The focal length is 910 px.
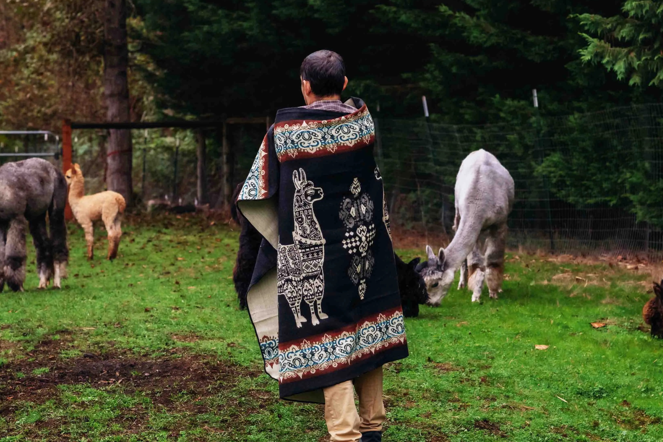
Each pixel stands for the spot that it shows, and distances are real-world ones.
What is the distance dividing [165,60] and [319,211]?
16.8m

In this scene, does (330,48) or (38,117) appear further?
(38,117)

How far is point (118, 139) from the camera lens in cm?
2036

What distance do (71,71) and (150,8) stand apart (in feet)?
9.04

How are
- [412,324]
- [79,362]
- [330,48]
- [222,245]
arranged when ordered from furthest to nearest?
[330,48] > [222,245] > [412,324] > [79,362]

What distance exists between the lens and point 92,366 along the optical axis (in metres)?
7.03

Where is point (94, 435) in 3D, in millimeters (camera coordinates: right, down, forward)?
(-1419, 1282, 5412)

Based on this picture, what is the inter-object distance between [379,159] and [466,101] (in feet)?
8.00

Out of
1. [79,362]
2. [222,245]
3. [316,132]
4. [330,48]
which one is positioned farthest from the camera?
[330,48]

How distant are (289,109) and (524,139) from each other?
10312 millimetres

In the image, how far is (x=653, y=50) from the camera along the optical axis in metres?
10.7

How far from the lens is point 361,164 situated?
4.79 meters

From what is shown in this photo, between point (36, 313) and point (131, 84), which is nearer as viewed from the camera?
point (36, 313)

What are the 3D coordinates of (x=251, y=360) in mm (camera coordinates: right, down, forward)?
(-648, 1128, 7302)

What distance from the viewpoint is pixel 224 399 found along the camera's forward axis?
621cm

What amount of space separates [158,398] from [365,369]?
2098 mm

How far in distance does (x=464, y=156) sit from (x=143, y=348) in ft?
29.1

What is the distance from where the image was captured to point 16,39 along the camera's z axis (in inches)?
1155

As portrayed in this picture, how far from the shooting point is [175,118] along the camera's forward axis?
21474mm

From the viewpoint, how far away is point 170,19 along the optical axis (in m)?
19.8

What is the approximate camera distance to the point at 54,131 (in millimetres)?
24531

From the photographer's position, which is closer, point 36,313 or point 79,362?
point 79,362

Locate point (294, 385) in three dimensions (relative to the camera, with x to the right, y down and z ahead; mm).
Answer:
(-192, 842, 4638)
